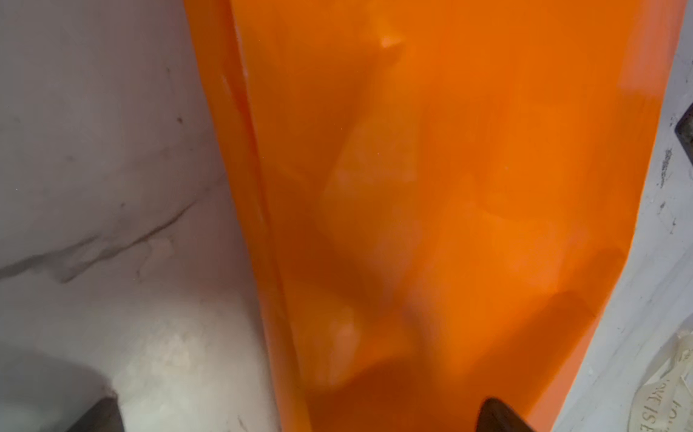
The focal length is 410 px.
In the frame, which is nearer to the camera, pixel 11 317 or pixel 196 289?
pixel 11 317

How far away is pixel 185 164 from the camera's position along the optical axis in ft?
0.304

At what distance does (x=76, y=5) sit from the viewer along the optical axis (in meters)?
0.072

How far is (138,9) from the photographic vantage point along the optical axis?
0.256ft

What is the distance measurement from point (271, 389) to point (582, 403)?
27.5 centimetres

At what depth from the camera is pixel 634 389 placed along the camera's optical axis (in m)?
0.399

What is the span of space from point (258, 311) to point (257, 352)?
1.2 centimetres

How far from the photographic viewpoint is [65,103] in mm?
75

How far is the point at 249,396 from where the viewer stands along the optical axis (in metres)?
0.121

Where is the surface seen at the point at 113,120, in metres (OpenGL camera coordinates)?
(-0.049, 0.019, -0.081)

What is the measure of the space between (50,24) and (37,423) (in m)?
0.079

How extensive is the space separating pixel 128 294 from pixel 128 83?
45 mm

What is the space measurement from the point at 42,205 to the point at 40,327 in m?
0.025

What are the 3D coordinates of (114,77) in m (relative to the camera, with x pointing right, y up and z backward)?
(-0.048, 0.027, -0.079)

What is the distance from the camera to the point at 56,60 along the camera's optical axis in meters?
0.072

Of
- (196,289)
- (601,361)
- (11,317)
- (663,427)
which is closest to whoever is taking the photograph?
(11,317)

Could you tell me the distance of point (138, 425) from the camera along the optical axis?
0.330 feet

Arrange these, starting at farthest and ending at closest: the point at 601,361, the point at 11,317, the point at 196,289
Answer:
the point at 601,361
the point at 196,289
the point at 11,317

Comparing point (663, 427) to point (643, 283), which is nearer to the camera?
point (643, 283)

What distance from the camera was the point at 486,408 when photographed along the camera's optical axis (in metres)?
0.098

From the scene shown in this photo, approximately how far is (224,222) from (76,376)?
0.046 metres

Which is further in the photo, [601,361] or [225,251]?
[601,361]

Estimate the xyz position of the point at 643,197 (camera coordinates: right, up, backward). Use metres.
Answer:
(0.202, 0.013, -0.305)
